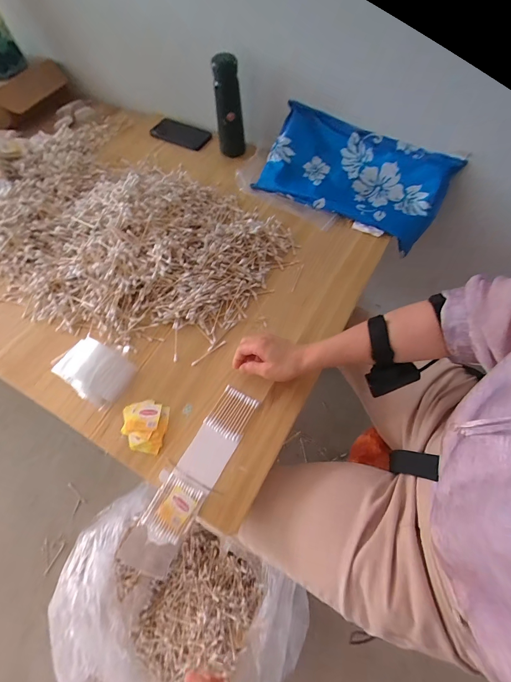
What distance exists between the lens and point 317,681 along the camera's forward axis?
666 mm

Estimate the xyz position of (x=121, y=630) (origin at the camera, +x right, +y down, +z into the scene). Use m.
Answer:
(-0.254, 0.548, 0.619)

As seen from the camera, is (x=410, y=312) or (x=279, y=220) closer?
(x=410, y=312)

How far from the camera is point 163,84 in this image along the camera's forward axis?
0.729m

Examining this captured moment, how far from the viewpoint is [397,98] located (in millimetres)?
383

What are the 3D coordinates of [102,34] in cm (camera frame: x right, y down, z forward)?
(-34.3, -68.5, 73.0)

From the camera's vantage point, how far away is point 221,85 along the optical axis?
586mm

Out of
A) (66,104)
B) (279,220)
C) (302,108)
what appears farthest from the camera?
(66,104)

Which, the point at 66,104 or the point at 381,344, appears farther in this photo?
the point at 66,104

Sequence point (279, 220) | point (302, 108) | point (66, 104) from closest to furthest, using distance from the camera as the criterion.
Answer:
1. point (302, 108)
2. point (279, 220)
3. point (66, 104)

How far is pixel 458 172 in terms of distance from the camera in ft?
1.709

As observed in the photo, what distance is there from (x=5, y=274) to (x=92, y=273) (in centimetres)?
19.6

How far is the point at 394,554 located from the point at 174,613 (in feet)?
1.713

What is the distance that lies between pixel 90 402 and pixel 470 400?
1.621ft

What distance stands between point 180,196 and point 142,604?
0.811 meters

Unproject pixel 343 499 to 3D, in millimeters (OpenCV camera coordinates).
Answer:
(125, 225, 463)

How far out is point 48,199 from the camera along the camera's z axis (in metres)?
0.644

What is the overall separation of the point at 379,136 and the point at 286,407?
43.1cm

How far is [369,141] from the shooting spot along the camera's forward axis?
50.6 centimetres

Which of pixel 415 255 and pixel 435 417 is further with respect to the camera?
pixel 415 255

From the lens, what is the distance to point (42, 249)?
0.603 m

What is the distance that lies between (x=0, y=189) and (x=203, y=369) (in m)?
0.541

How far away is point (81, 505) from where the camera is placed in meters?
0.833
